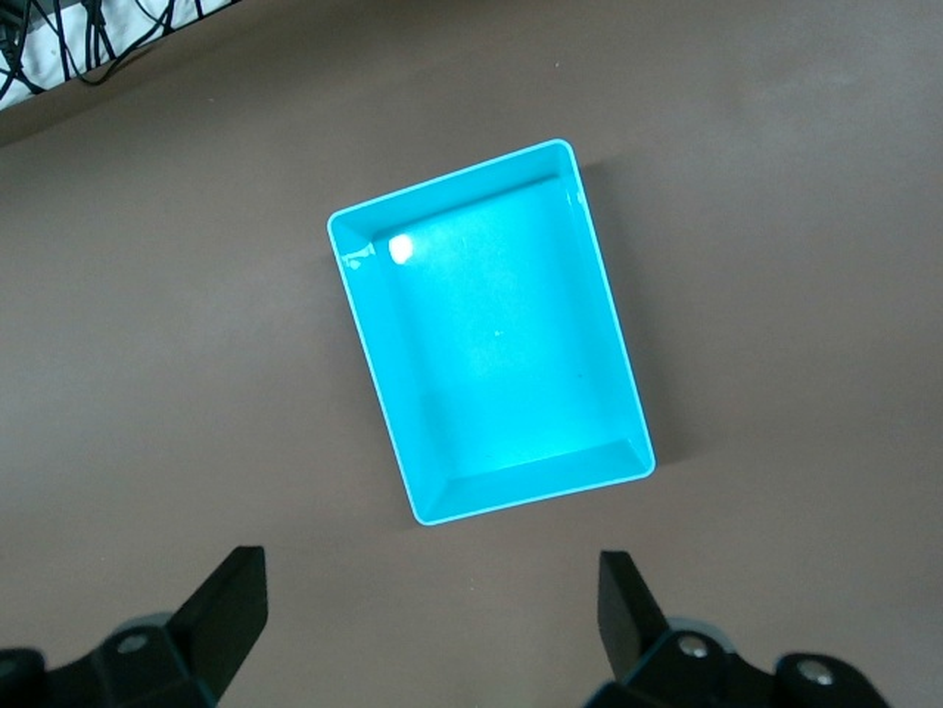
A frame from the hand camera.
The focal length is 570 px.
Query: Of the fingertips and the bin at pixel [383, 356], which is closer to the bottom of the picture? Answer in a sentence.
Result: The fingertips are closer to the bottom edge than the bin at pixel [383, 356].
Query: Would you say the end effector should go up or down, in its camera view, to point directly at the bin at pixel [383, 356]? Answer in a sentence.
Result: I'd say up.
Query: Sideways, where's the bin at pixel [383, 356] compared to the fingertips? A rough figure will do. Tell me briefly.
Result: About 0.08 m left.
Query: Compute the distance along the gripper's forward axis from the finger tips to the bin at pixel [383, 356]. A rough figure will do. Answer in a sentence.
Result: It's 0.43 m.
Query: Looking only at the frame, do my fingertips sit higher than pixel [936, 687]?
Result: Yes.
